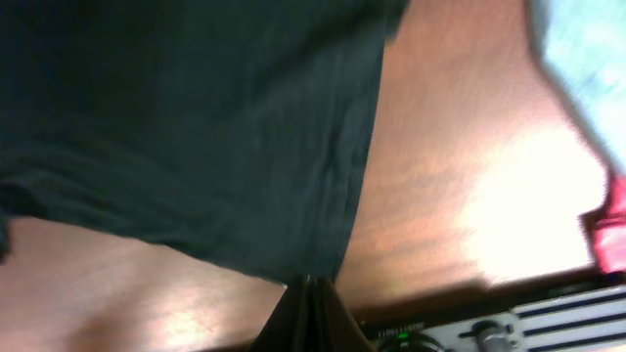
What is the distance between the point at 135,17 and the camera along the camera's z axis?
0.910ft

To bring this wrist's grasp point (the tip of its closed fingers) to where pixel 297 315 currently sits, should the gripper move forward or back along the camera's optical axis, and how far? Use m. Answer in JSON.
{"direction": "back", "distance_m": 0.028}

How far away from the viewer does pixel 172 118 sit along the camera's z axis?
11.70 inches

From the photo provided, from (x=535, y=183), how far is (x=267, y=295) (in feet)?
0.905

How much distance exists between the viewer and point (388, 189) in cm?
28.7

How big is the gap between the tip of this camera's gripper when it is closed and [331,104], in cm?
20.3

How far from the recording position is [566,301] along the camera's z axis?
27.3cm

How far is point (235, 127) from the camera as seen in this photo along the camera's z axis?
0.290 m

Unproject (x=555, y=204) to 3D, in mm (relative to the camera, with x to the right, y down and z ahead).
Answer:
(211, 26, 270)

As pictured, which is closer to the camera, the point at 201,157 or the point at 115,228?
the point at 201,157

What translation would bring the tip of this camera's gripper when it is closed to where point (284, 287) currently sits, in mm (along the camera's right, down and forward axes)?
(-27, 84, 237)

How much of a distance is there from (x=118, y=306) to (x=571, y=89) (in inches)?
19.52

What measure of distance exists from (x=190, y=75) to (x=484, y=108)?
25.4 centimetres

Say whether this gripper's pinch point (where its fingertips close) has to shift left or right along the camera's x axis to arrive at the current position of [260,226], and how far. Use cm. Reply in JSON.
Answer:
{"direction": "left", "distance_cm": 4.9}

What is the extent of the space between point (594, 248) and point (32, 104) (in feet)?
1.788

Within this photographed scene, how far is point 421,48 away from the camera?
0.253 meters

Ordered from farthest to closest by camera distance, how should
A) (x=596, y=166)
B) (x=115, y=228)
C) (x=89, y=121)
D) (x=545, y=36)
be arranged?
(x=115, y=228) > (x=89, y=121) > (x=596, y=166) > (x=545, y=36)

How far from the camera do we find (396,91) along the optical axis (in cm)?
26.4

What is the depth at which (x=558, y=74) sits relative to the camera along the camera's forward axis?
0.776 feet

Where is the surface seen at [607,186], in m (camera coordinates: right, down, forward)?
(0.247, 0.009, 0.261)

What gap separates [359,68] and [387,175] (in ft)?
0.313

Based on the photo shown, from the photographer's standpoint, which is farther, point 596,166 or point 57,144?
point 57,144

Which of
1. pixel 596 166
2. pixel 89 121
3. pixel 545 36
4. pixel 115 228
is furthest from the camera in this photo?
pixel 115 228

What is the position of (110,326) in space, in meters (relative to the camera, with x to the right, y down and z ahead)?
(-0.243, 0.183, 0.381)

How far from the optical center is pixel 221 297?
347 millimetres

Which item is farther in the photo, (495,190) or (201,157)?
(201,157)

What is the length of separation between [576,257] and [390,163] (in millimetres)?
185
